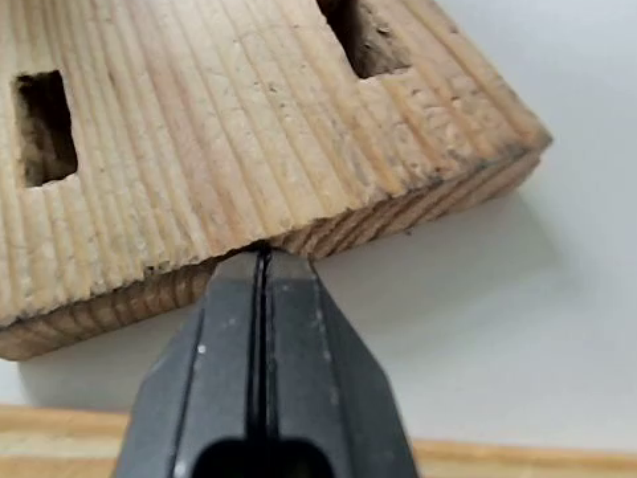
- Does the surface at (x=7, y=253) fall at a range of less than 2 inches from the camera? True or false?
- False.
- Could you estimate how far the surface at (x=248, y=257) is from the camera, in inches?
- 3.4 inches.
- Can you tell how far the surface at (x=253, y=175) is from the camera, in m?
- 0.095 meters.
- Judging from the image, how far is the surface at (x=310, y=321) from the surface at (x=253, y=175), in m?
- 0.043 meters.
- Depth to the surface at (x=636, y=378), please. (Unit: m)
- 0.100 meters.
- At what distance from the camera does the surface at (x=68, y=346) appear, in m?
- 0.097 meters.
